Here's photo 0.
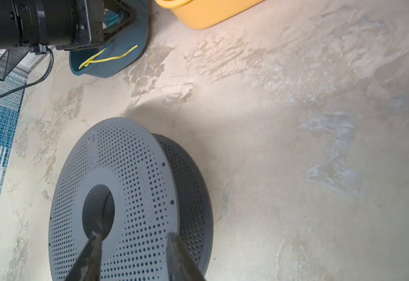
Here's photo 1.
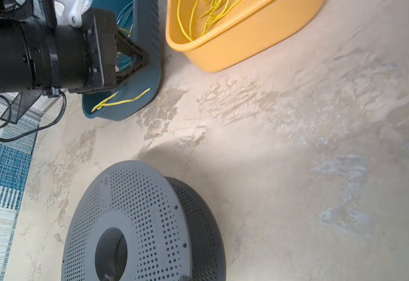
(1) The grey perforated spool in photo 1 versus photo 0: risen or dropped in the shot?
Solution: Dropped.
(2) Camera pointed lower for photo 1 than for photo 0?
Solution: No.
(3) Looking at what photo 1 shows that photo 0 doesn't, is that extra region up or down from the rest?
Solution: Up.
